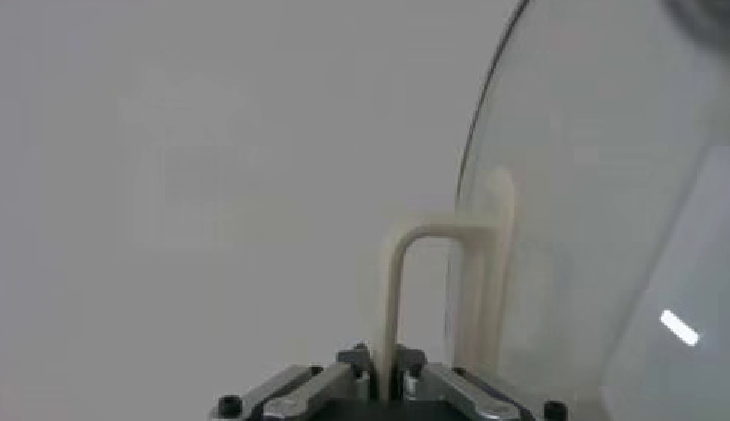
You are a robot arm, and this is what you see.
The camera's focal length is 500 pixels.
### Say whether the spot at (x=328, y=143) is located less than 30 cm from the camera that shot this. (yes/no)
No

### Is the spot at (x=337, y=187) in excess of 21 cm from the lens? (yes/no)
Yes

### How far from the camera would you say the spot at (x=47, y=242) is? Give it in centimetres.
56.4 cm

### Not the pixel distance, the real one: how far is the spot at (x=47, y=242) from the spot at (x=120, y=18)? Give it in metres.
0.275 m

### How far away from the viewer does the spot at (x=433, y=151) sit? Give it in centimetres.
49.9 cm

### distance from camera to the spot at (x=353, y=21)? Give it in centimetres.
45.5 cm

